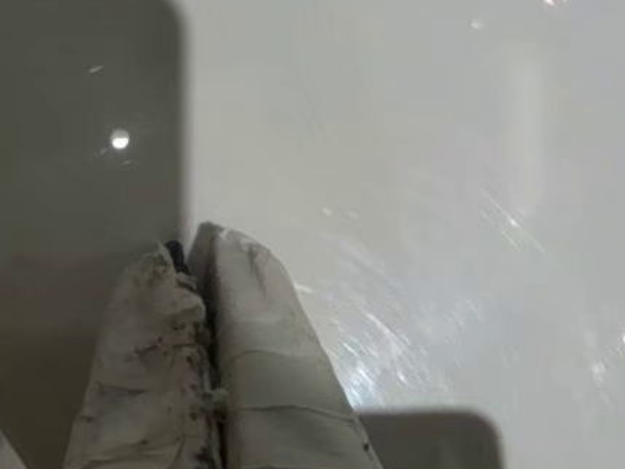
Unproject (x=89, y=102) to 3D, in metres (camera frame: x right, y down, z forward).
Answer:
(-0.041, -0.024, 0.172)

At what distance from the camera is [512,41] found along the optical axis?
18.6cm

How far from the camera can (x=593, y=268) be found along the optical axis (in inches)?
7.83

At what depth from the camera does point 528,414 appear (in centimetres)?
19.3

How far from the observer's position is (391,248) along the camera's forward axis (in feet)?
0.605

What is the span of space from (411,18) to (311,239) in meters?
0.044

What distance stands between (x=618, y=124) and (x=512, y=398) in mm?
55

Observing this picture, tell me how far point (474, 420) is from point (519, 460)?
13mm

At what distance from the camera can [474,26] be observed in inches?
7.25

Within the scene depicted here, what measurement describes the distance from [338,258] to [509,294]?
0.035m

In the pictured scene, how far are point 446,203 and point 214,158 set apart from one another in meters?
0.045

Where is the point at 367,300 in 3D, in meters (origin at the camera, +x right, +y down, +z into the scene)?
(0.010, 0.013, 0.181)

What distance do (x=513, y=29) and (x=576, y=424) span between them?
76 mm

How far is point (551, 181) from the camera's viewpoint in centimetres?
19.4

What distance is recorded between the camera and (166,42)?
0.176m

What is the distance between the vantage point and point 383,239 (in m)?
0.184

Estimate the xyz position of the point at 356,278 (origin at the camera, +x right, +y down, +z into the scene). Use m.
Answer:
(0.008, 0.008, 0.181)

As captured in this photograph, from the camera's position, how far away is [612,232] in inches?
7.83
